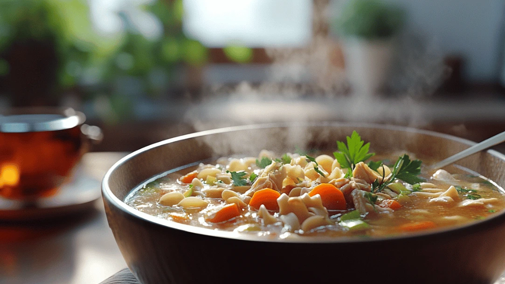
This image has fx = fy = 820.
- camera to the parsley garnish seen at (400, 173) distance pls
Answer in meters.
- It's 0.39 meters away.
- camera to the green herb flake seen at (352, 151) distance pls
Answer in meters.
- It's 0.40 meters away.
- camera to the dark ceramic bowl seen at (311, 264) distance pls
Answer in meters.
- It's 0.28 meters away.
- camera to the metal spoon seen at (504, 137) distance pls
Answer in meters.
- It's 0.40 meters away.
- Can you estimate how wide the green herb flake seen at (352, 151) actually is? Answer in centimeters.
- Just about 2 centimeters.
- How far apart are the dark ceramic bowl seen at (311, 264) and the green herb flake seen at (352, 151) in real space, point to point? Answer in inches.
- Straight line: 5 inches.
